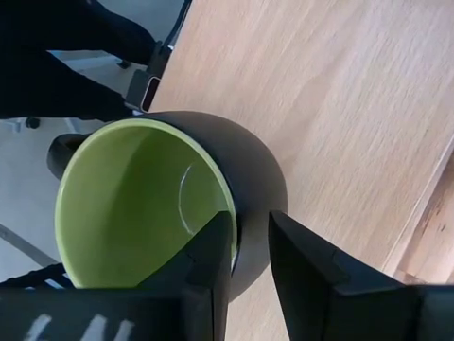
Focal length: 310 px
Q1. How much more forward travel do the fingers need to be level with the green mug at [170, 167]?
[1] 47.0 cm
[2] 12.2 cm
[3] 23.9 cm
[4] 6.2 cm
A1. [4] 6.2 cm

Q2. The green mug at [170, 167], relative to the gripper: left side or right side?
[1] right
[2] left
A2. [2] left

